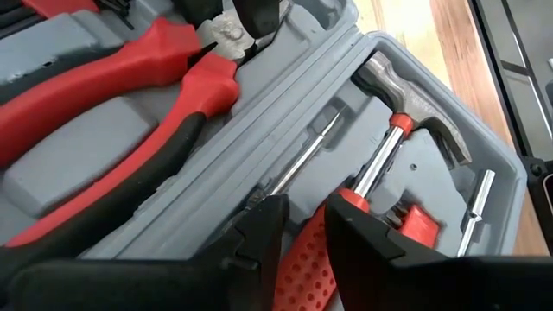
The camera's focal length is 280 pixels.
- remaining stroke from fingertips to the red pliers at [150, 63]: 0.6 centimeters
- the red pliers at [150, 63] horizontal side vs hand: left
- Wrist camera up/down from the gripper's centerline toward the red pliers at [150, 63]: up
